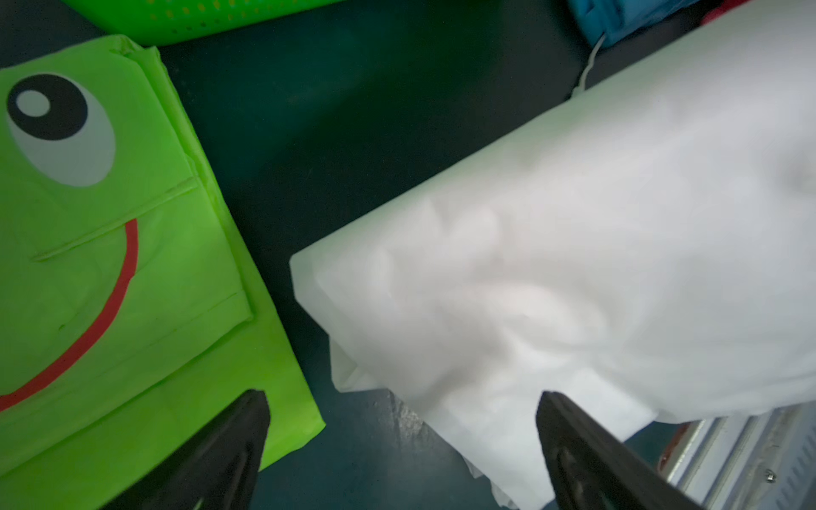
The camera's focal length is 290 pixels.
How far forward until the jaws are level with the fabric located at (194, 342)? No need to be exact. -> 4cm
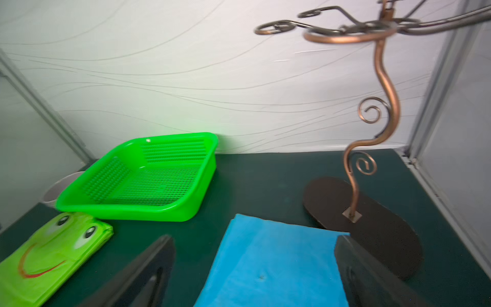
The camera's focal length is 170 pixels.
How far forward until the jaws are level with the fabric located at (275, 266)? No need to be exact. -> 12cm
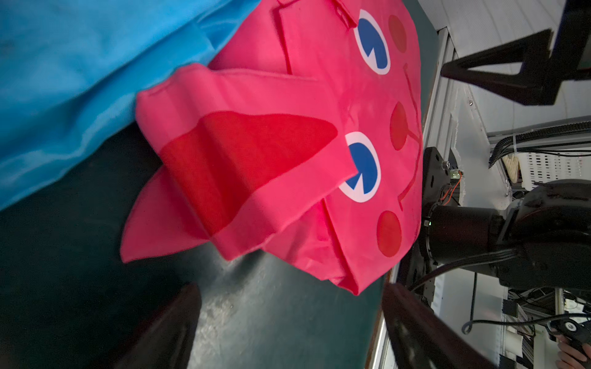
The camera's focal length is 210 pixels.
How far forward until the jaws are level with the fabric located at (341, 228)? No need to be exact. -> 4cm
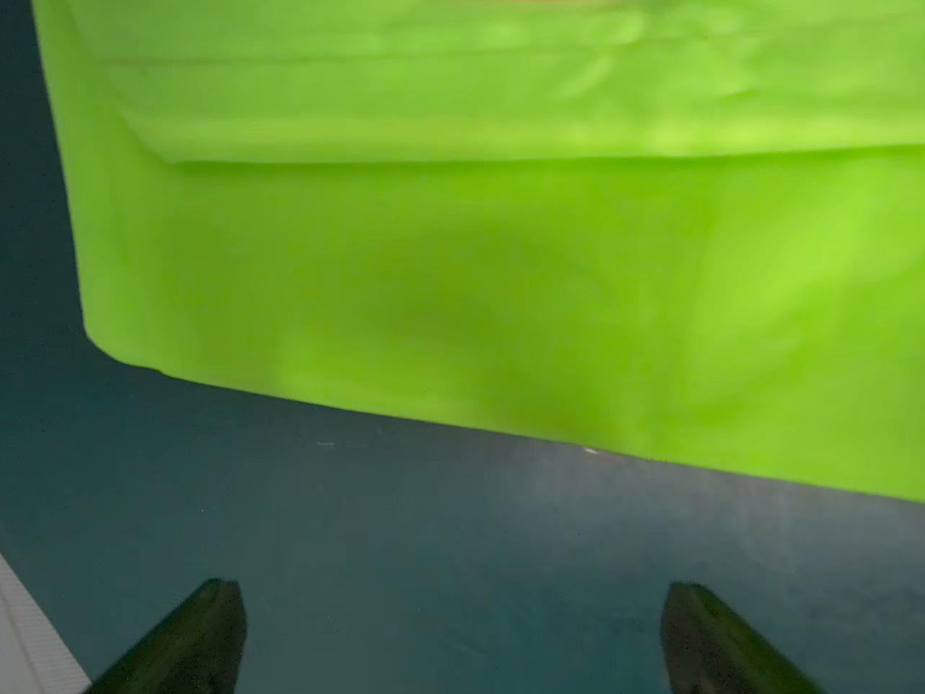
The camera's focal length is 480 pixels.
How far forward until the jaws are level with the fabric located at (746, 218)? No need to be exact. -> 2cm
